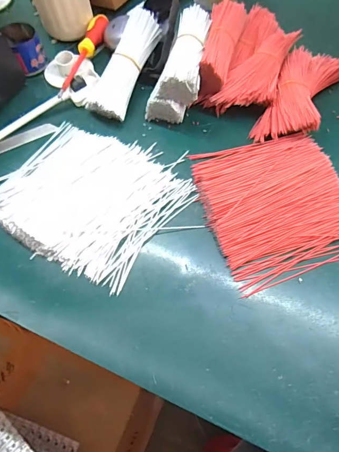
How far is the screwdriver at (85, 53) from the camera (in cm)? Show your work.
Edge pixels: (104, 15), (60, 96)
Physical size parallel to the image plane ≈ 12.5 cm
Apparent size = √((104 - 60)² + (96 - 15)²) = 92 px
Focal length ≈ 340 px
Distance from the camera = focal length · physical size / apparent size = 340 · 12.5 / 92 = 46.2 cm
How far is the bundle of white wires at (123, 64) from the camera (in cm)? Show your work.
Edge pixels: (149, 11), (102, 115)
Physical size parallel to the image plane ≈ 14.5 cm
Apparent size = √((149 - 102)² + (115 - 11)²) = 114 px
Distance from the camera = focal length · physical size / apparent size = 340 · 14.5 / 114 = 43.2 cm
